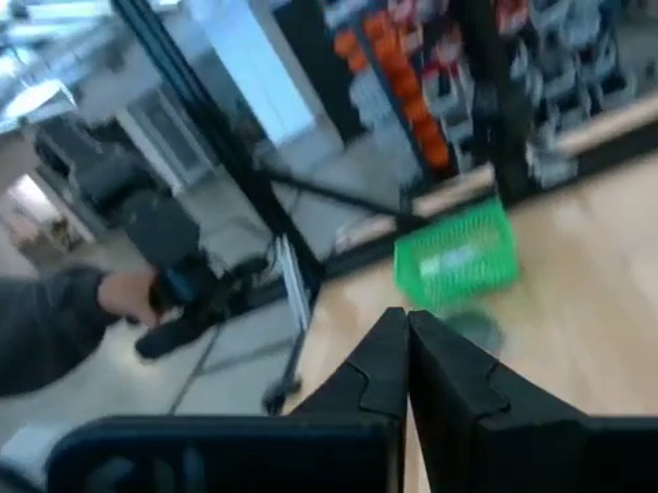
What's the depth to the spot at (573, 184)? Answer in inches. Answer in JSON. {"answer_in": 24.1}
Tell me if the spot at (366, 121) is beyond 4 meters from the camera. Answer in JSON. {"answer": false}
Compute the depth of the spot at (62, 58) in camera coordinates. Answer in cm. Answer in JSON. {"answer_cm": 389.3}
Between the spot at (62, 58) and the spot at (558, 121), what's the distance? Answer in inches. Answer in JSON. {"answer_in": 154.5}
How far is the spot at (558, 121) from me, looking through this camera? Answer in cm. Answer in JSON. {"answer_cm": 214.2}
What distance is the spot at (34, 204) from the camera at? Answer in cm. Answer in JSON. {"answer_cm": 366.5}
